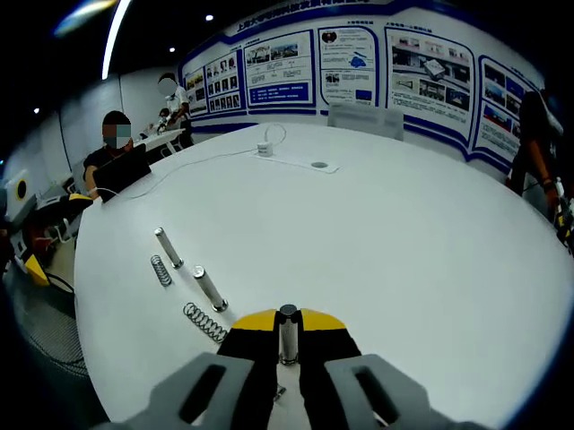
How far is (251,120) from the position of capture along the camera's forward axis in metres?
2.641

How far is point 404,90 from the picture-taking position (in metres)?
1.264

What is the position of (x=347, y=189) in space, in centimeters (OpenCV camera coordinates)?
(10.9, -6.2, 34.6)

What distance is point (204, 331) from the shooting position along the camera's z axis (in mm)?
142

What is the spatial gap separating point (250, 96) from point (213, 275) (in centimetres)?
297.2

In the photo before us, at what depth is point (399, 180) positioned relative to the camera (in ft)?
1.243

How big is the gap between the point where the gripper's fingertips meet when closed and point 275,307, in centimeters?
5.1

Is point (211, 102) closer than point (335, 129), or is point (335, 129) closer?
point (335, 129)

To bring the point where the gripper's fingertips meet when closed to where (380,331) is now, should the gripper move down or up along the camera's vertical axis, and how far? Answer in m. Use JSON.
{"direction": "down", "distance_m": 0.039}

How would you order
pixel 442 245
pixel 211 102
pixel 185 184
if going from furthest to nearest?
pixel 211 102 → pixel 185 184 → pixel 442 245

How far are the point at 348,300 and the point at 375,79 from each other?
2120mm

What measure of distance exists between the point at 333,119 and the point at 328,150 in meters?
0.520

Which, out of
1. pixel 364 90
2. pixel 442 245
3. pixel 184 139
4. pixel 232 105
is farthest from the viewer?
pixel 232 105

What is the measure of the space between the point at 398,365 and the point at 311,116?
96.52 inches

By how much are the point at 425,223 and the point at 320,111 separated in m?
2.175

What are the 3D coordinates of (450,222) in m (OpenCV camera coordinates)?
(0.291, 0.001, 0.251)

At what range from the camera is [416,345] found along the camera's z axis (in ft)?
0.385

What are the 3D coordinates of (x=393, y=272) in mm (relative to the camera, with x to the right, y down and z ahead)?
(119, 59, 189)

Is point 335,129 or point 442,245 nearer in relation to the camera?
point 442,245

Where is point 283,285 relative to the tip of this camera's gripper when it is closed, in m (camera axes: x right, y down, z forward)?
(-0.011, 0.004, 0.063)

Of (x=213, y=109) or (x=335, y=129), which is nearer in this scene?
(x=335, y=129)

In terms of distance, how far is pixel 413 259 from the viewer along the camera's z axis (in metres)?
0.201

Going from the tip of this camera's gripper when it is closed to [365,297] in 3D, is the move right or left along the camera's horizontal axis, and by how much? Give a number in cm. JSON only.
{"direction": "right", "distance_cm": 7.2}

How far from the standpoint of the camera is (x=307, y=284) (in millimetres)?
188

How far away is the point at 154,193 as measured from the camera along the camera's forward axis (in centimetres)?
39.0

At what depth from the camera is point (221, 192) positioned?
36.1cm

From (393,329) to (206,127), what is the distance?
4331 millimetres
